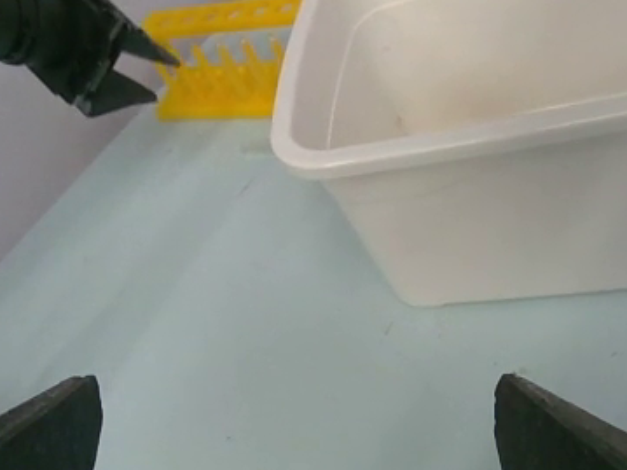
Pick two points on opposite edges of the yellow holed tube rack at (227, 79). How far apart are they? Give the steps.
Real size ≈ 11.3 cm
Edge pixels: (222, 4), (235, 117)
Size in the image = √((235 - 222)² + (117 - 4)²) = 114 px
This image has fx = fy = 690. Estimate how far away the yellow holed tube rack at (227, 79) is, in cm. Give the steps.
Distance = focal length · real size / size in the image = 690 · 11.3 / 114 = 68.4 cm
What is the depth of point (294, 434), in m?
0.491
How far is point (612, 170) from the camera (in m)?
0.352
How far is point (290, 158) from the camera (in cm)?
38.1
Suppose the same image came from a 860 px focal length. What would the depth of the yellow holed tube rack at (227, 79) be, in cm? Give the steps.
Distance = focal length · real size / size in the image = 860 · 11.3 / 114 = 85.2 cm
